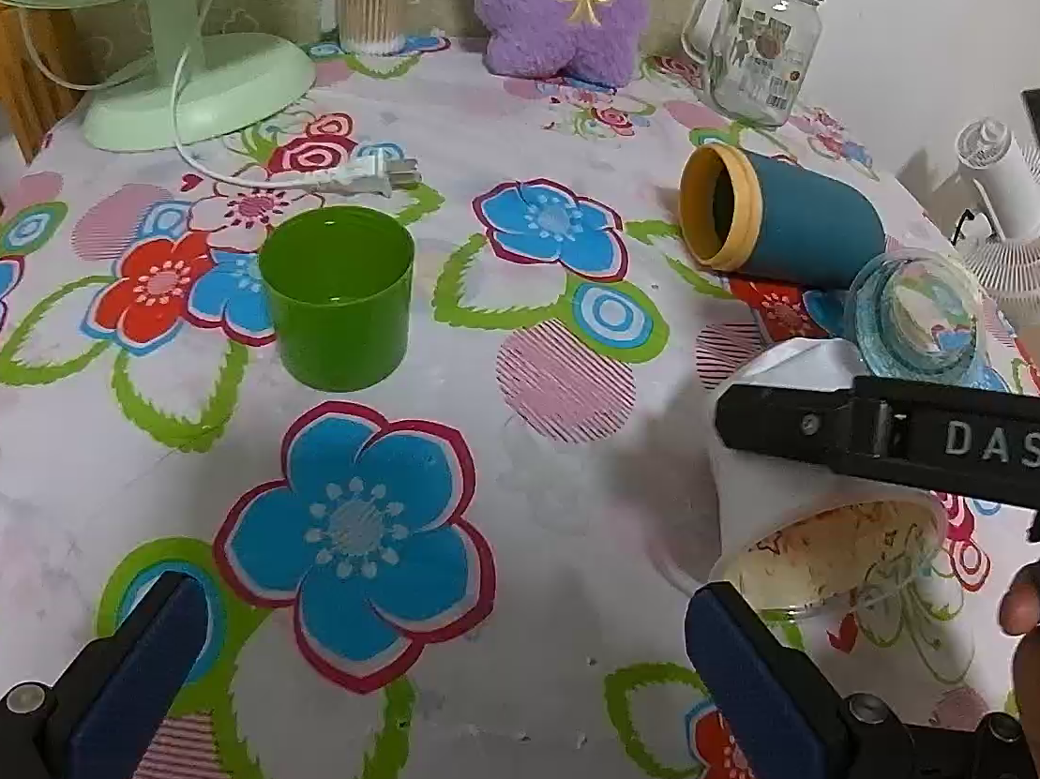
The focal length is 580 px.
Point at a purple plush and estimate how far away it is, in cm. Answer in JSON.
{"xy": [585, 6], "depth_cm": 32.7}
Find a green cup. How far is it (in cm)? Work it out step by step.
Pixel: (335, 267)
Edge pixels: (336, 206), (336, 391)
Size in pixels = 391 − 206 = 185 px
Actual size ≈ 6.7 cm
Distance from the camera = focal length × actual size ÷ size in pixels = 580 × 6.7 ÷ 185 = 21.0 cm
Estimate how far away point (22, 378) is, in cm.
20.1
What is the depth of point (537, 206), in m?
0.277
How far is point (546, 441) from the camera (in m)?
0.199
